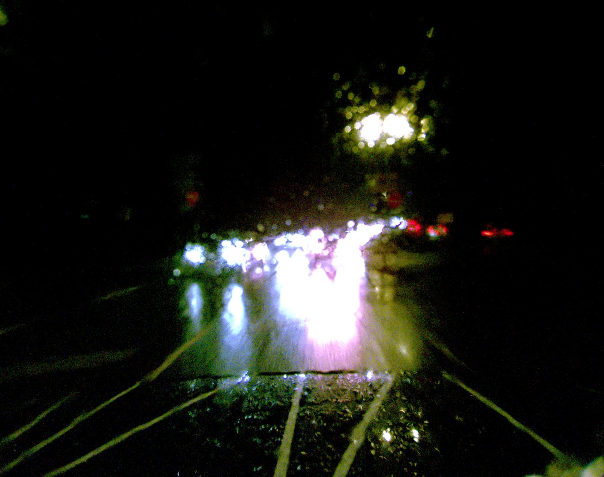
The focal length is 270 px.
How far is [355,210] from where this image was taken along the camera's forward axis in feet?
43.8

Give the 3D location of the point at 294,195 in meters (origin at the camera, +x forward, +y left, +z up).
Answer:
(57.42, 1.60, 9.12)

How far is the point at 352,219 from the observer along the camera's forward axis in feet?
44.2

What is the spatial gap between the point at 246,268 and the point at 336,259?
4939mm

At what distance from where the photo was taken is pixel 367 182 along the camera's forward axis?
43.0ft

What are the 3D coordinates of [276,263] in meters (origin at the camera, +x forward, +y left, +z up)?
(13.54, 1.27, -1.23)

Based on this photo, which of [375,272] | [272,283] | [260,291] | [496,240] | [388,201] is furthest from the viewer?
[496,240]

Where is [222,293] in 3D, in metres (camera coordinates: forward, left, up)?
(7.35, 2.13, -1.48)

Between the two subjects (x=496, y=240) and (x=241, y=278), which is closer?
(x=241, y=278)

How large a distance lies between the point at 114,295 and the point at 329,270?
28.5ft

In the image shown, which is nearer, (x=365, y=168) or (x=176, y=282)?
(x=176, y=282)

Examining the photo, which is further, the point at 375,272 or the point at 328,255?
the point at 328,255

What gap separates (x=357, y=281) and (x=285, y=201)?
47.6 m

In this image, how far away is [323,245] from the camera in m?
13.7

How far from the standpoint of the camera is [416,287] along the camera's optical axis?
9.39 meters

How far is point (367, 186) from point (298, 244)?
891 cm

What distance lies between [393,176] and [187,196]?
34.0ft

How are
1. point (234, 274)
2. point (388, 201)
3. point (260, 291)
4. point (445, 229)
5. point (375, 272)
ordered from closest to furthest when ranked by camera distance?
point (260, 291) < point (234, 274) < point (375, 272) < point (388, 201) < point (445, 229)

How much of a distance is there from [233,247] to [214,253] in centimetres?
67

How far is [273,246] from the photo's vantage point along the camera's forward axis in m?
24.8

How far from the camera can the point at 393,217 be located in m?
23.7

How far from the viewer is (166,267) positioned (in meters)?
13.2

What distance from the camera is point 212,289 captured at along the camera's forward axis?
9.05 m
